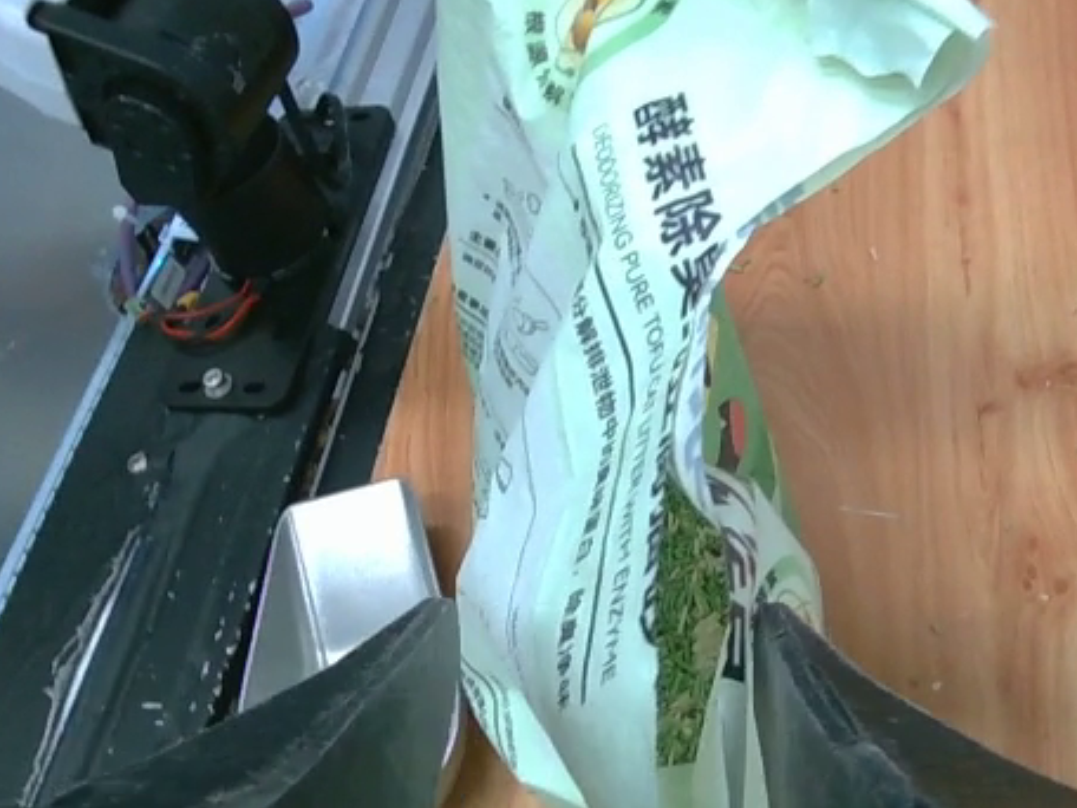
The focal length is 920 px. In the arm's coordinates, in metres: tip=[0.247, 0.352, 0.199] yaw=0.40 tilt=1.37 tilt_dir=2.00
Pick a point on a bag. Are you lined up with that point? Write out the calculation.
Bag: pixel (653, 98)
Spot straight below the gripper: (602, 625)
Error right in the picture ≈ 0.011 m
Error up in the picture ≈ 0.102 m
Picture right, in the arm's axes = (cos(yaw), sin(yaw)) = (cos(0.40), sin(0.40)) = (0.921, 0.389)
Picture up, in the arm's axes = (-sin(yaw), cos(yaw)) = (-0.389, 0.921)
Move = error right * picture right + error up * picture up = 0.011 * (0.921, 0.389) + 0.102 * (-0.389, 0.921) = (-0.030, 0.098) m
Target = tip + move = (0.247, 0.352) + (-0.030, 0.098) = (0.217, 0.450) m
Length of the move = sqrt((-0.030)^2 + 0.098^2) = 0.102 m
Lined up (within 0.02 m)? 0.102 >= 0.02, so no
